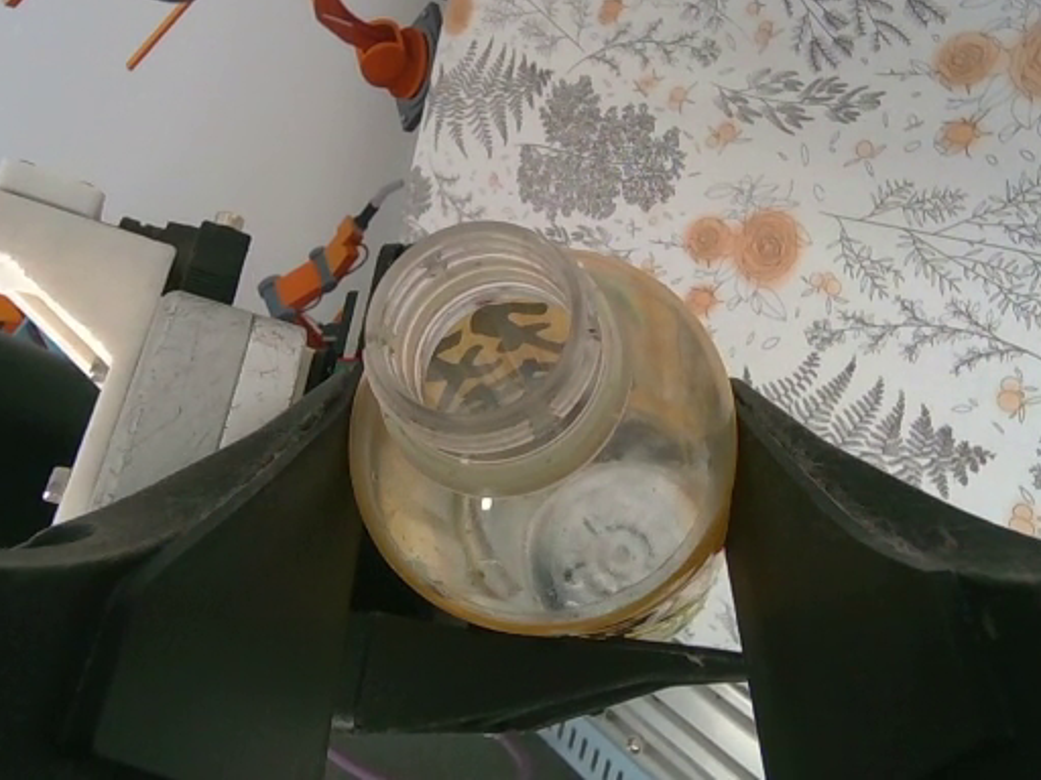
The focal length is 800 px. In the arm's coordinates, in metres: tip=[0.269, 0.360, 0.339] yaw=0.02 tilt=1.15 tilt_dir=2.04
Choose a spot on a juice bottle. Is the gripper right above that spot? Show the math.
Juice bottle: at (545, 415)
Going straight down, the gripper lands at: (1029, 377)
Gap right in the image ~ 0.029 m, after correcting for the viewing angle (in raw pixels, the point is left of the landing spot)
Gap up in the image ~ -0.002 m
Image right, in the arm's axes = (cos(yaw), sin(yaw)) = (cos(0.02), sin(0.02)) = (1.000, 0.020)
Image up, in the arm's axes = (-sin(yaw), cos(yaw)) = (-0.020, 1.000)
Move = gap right * image right + gap up * image up = 0.029 * (1.000, 0.020) + (-0.002) * (-0.020, 1.000) = (0.029, -0.001) m
Goal = tip + move = (0.269, 0.360) + (0.029, -0.001) = (0.298, 0.359) m
Length of the move = sqrt(0.029**2 + (-0.001)**2) = 0.029 m
Lined up (within 0.02 m)? 0.029 >= 0.02, so no
